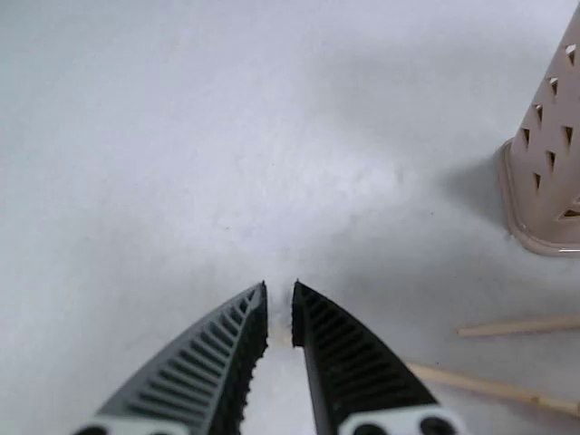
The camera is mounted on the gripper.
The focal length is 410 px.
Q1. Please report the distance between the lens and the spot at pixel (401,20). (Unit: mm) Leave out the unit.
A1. 289

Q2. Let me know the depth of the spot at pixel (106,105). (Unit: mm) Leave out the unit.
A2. 284

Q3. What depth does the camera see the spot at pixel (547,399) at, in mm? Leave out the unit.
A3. 168

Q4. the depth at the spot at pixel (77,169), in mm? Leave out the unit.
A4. 260

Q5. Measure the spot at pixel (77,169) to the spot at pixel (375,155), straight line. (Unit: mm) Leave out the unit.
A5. 185

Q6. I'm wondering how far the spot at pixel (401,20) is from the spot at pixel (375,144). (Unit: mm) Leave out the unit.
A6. 111

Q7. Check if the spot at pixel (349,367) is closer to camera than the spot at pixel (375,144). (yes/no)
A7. Yes.

